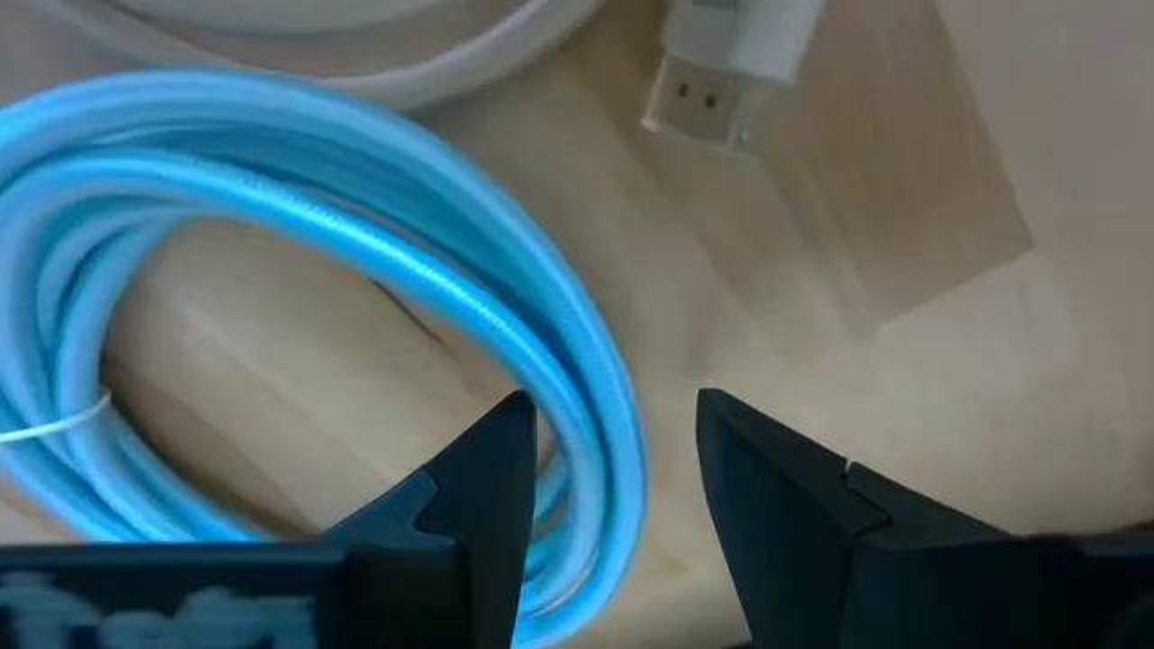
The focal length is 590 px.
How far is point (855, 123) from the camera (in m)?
0.086
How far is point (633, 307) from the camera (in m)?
0.107
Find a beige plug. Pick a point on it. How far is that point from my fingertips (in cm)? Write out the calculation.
Where the fingertips would meet: pixel (632, 423), depth ~ 10.9 cm
Beige plug: pixel (731, 74), depth ~ 8.3 cm
Forward = object depth - fingertip depth = 8.3 - 10.9 = -2.6 cm
Right of the fingertips ~ 1.2 cm
Down from the fingertips ~ -5.4 cm
Total distance = sqrt(forward**2 + right**2 + down**2) = sqrt((-2.6)**2 + 1.2**2 + (-5.4)**2) = 6.1 cm
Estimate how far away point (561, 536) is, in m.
0.121
